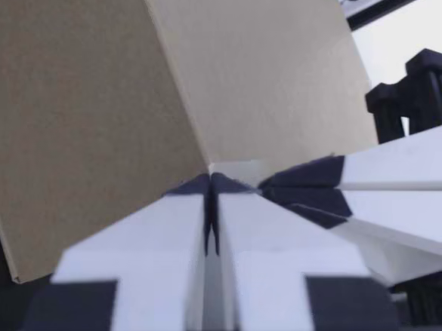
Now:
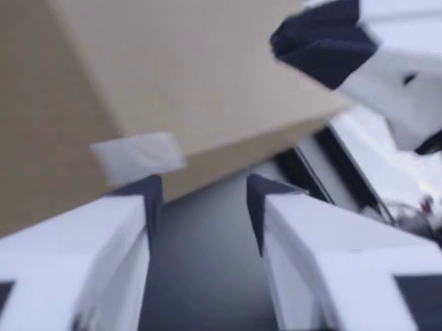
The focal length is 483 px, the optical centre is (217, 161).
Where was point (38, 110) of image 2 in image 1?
[102, 110]
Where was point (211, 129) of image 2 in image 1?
[278, 165]
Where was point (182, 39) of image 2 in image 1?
[259, 59]
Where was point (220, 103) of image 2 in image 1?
[286, 136]
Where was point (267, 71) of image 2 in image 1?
[325, 107]
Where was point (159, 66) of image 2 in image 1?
[237, 85]
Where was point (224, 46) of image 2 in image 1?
[292, 73]
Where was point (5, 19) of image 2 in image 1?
[88, 0]
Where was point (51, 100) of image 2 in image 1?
[120, 103]
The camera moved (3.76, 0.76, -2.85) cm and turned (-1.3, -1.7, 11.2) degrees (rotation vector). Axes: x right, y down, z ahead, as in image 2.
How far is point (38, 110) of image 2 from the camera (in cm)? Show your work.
Match in image 1: (102, 110)
Lens distortion: small
Without the rotation = (102, 110) rotated by (1.3, 1.7, -11.2) degrees = (108, 121)
Disparity in x = 108 − 38 = 70 px
Pixels from centre = 108 − 217 = -109 px
Depth = (focal length × move right − pixels from centre × move ahead) / disparity = (483 × 3.76 − (-109) × (-2.85)) / 70 = (1816.08 − 310.65) / 70 = 1505.43 / 70 = 21.5 cm
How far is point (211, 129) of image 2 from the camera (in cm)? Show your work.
Match in image 1: (278, 165)
Lens distortion: small
Without the rotation = (278, 165) rotated by (1.3, 1.7, -11.2) degrees = (291, 141)
Disparity in x = 291 − 211 = 80 px
Pixels from centre = 291 − 217 = 74 px
Depth = (focal length × move right − pixels from centre × move ahead) / disparity = (483 × 3.76 − 74 × (-2.85)) / 80 = (1816.08 − (-210.9)) / 80 = 2026.98 / 80 = 25.3 cm
